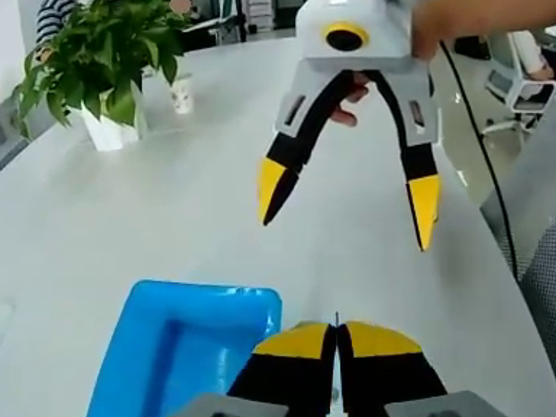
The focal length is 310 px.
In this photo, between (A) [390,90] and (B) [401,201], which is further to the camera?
(B) [401,201]

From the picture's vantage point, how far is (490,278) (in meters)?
0.23

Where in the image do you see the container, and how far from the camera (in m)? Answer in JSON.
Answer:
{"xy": [173, 362], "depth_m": 0.220}

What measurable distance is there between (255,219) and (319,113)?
6.41 inches

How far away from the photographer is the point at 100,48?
38.4 centimetres

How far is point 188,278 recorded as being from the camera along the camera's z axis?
0.29 meters

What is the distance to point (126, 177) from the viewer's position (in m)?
0.48

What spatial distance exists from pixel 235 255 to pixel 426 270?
0.613ft

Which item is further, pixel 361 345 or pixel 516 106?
pixel 516 106

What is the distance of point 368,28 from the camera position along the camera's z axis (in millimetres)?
149

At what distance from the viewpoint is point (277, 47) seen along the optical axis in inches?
49.24

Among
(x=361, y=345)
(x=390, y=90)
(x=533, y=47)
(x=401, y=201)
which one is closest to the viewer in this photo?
(x=361, y=345)

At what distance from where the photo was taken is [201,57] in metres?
1.32

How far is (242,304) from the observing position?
0.21 meters

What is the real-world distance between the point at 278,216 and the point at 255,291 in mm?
150

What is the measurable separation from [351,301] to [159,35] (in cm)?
50.6

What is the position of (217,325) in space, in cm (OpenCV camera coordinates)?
(-5.2, 9.6, 23.8)

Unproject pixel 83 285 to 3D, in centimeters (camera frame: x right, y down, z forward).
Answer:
(-23.1, 9.2, 29.8)
